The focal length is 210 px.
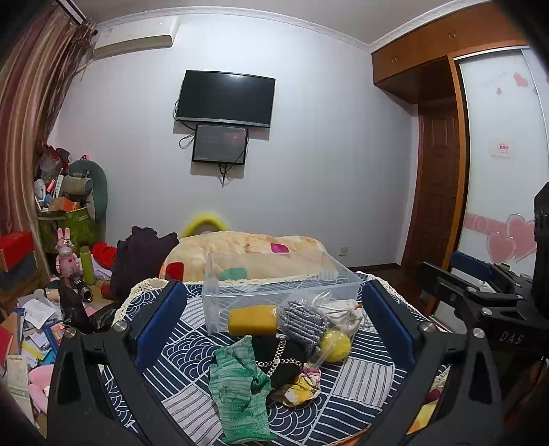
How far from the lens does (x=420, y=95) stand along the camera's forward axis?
5.183 feet

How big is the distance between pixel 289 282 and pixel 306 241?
0.594 metres

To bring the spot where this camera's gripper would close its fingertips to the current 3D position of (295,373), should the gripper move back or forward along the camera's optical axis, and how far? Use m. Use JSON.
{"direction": "forward", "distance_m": 0.056}

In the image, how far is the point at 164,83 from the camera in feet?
4.109

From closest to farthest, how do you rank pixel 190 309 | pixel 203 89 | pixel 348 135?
pixel 190 309
pixel 203 89
pixel 348 135

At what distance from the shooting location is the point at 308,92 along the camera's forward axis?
5.163 ft

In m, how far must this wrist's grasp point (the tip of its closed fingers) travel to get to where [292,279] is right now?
0.362

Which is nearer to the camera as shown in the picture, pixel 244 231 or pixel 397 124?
pixel 244 231

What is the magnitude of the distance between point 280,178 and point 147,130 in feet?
3.822

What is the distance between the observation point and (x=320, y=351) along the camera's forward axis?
0.721ft

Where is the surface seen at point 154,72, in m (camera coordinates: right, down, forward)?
(-0.995, -1.233, 1.195)

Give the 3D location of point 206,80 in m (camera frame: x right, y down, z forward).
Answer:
(-0.527, -1.084, 1.287)

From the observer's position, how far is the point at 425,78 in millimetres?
1202

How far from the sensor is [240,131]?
1450mm

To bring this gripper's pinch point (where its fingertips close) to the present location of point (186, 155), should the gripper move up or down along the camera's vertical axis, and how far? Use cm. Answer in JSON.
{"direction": "up", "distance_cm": 54.2}

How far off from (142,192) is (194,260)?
1090mm

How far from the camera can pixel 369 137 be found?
1.814 m

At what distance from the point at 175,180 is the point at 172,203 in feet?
0.603

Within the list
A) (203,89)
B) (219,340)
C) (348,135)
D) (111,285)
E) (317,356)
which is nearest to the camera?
(317,356)

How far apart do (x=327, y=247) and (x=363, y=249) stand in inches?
17.80

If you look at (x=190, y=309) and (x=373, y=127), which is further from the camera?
(x=373, y=127)

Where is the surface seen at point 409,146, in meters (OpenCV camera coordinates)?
(1.567, -0.876, 1.983)

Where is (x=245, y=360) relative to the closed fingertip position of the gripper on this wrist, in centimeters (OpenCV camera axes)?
(-2.6, 8.8, 2.5)

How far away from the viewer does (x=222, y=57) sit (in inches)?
51.96

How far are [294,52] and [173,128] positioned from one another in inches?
49.53

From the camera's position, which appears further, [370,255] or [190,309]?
[370,255]

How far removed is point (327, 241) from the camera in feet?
6.366
